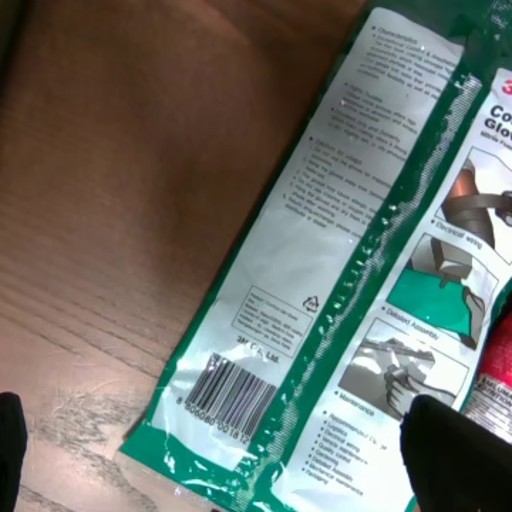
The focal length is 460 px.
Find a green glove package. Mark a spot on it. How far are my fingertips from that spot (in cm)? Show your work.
Where the fingertips would meet: at (202, 424), depth ~ 9.5 cm
Green glove package: at (471, 100), depth ~ 22.2 cm
Ahead = object depth - fingertip depth = 22.2 - 9.5 = 12.7 cm
Right of the fingertips ~ 12.9 cm
Down from the fingertips ~ -11.2 cm
Straight-line distance = sqrt(ahead**2 + right**2 + down**2) = sqrt(12.7**2 + 12.9**2 + (-11.2)**2) = 21.3 cm
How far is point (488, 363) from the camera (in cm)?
22.4
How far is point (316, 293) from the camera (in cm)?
22.4
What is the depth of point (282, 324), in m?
0.224
